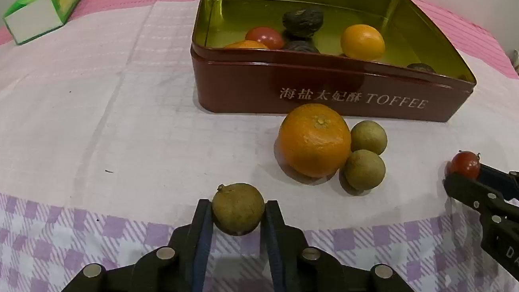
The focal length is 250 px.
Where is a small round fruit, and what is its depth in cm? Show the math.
Pixel: (236, 204)
Opposite edges: (212, 209), (264, 209)
Apparent size = 264 - 212 = 52 px
Real size ≈ 2.5 cm
Distance = focal length × real size / apparent size = 250 × 2.5 / 52 = 12.0 cm
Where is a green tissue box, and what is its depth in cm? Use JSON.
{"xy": [58, 0], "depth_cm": 22.2}
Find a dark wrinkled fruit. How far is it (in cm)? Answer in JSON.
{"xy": [302, 22], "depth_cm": 19.2}
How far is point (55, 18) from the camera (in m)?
0.234
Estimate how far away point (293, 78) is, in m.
0.137
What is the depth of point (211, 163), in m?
0.145
